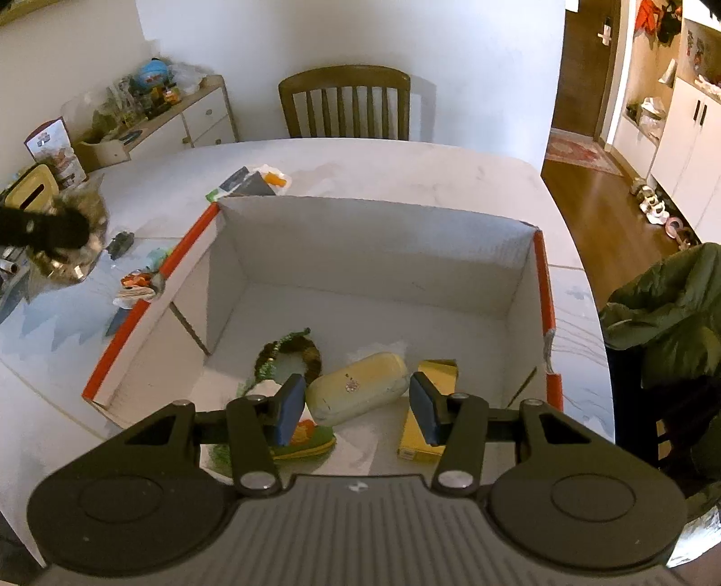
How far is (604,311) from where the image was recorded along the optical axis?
24.54 inches

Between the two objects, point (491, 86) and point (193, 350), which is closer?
point (193, 350)

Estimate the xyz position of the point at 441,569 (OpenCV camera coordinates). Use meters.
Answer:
(0.011, 0.038, 0.035)

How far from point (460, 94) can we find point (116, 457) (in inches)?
49.51

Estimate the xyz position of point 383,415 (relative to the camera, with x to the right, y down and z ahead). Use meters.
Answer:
(0.017, 0.089, 0.243)

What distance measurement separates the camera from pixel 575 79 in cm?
180.3

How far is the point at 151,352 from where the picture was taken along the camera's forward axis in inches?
8.38

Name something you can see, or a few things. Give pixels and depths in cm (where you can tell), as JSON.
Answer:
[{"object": "red-edged cardboard box", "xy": [374, 253], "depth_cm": 27.5}, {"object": "yellow box", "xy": [415, 437]}, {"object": "cream glasses case", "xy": [358, 395]}]

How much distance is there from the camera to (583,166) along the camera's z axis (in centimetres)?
185.3

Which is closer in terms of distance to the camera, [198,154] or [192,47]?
[198,154]

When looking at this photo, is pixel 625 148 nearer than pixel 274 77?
No

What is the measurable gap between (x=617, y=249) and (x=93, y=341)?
77.21 inches

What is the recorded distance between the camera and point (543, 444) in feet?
0.20

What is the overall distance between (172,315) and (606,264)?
1.68 meters

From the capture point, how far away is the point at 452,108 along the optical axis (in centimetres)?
103.0

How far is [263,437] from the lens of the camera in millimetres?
69

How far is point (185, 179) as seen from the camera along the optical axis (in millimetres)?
538

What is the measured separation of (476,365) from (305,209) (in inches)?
7.41
